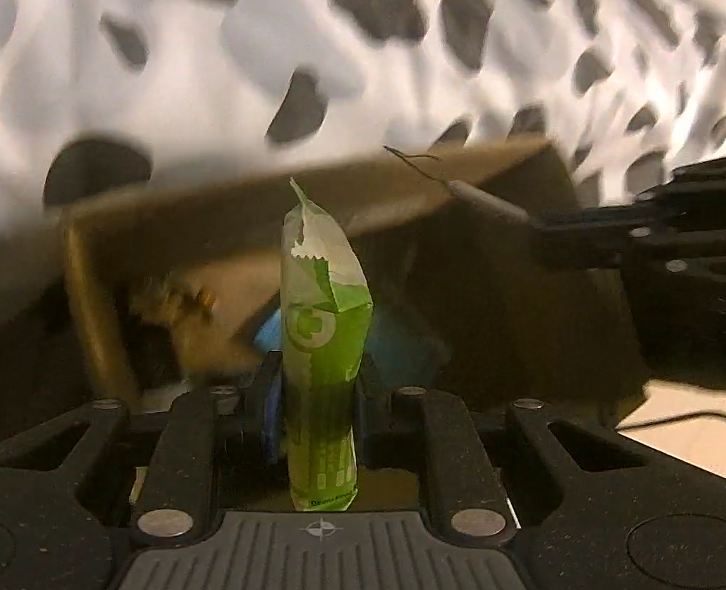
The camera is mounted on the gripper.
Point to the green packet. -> <320, 339>
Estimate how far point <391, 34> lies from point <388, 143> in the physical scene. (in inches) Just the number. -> 2.5
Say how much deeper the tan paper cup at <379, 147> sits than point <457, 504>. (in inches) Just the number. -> Not visible.
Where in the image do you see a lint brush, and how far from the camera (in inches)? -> Lint brush not found.
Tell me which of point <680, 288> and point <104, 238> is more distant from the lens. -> point <104, 238>
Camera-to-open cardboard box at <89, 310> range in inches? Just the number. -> 6.4
